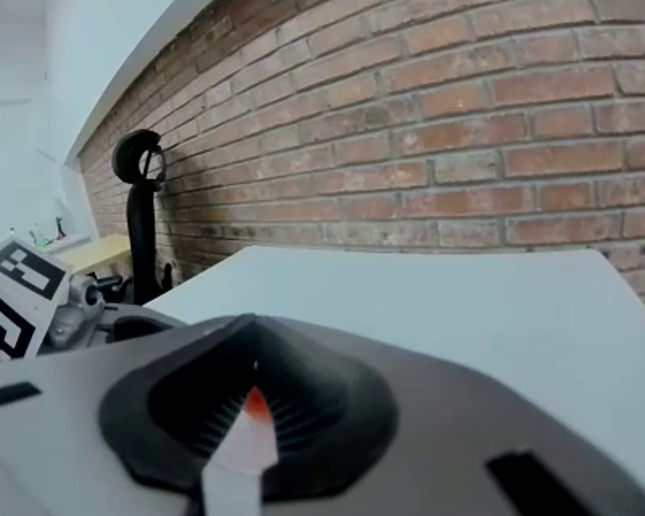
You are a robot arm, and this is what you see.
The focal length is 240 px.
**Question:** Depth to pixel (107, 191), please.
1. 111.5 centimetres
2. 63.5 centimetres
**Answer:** 1

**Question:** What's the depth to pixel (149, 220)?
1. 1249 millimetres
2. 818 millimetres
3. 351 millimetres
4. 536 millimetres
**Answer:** 4

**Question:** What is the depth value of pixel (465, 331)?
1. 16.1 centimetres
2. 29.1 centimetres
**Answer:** 2

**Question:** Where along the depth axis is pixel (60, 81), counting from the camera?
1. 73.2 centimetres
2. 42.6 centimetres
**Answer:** 1

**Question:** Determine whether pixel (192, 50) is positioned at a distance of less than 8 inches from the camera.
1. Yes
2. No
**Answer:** 2

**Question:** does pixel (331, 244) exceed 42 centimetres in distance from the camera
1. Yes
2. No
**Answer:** 1

